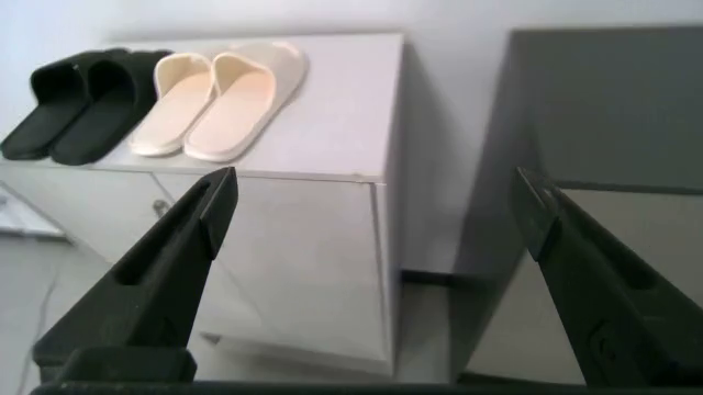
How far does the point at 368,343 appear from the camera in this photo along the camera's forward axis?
0.68 m

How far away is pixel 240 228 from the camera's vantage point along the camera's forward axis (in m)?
0.43

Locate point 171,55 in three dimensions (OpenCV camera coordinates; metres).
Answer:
(-0.216, -0.172, 0.432)

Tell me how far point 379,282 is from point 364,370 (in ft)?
1.42

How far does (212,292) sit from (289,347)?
297mm

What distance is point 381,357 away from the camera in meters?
0.73

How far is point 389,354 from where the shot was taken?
2.344 ft

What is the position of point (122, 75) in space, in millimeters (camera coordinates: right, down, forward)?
(-290, -155, 454)

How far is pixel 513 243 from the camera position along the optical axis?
38.8 centimetres

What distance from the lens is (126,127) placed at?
398 millimetres

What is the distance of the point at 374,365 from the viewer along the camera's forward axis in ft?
2.60

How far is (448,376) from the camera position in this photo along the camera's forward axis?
2.657 ft
